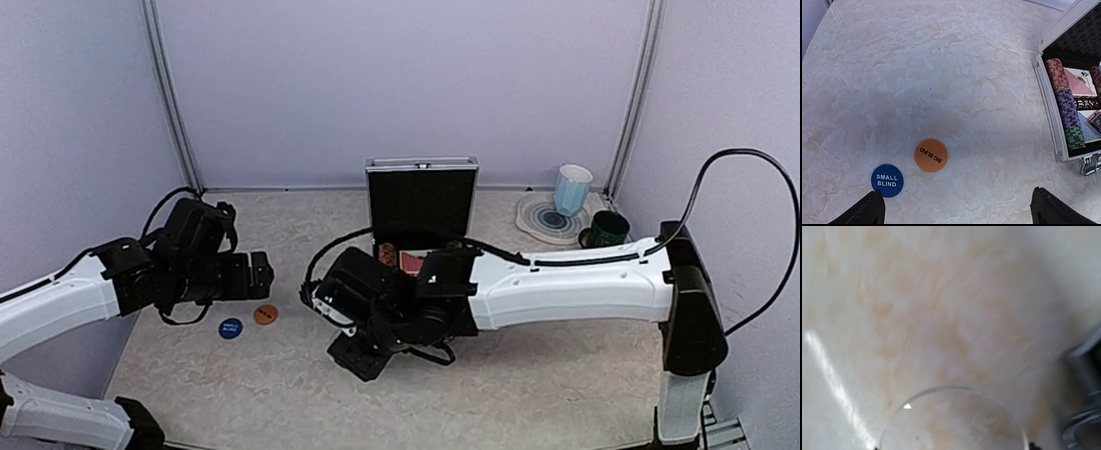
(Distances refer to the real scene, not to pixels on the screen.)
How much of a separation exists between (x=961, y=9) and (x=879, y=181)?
0.39 m

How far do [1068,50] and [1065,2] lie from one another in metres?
0.31

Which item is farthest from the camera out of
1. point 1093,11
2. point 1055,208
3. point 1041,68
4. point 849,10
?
point 849,10

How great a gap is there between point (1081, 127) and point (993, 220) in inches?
8.26

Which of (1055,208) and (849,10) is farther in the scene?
(849,10)

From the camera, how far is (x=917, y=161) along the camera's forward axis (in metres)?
0.25

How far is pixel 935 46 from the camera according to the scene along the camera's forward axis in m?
0.32

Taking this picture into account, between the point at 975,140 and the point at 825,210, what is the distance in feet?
0.88

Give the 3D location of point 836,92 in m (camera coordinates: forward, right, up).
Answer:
(0.272, -0.205, 0.036)

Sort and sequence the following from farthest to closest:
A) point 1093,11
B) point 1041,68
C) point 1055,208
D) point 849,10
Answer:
point 849,10
point 1041,68
point 1093,11
point 1055,208

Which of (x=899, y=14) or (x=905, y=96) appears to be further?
(x=899, y=14)

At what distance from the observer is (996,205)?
237 mm

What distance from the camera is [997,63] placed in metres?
0.33

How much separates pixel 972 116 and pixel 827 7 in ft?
1.75

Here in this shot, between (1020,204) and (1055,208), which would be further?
(1020,204)

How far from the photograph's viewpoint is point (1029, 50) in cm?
34.9

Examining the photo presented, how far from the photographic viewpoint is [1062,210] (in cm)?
6.2

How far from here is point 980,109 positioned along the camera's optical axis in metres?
0.29

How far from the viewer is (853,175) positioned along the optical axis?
231mm

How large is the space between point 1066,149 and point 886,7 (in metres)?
0.47

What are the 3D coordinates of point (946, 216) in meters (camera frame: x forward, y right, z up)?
(0.226, -0.008, -0.149)

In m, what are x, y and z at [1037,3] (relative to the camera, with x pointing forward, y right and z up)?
(0.457, 0.276, 0.352)

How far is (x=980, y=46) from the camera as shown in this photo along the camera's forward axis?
0.34 meters
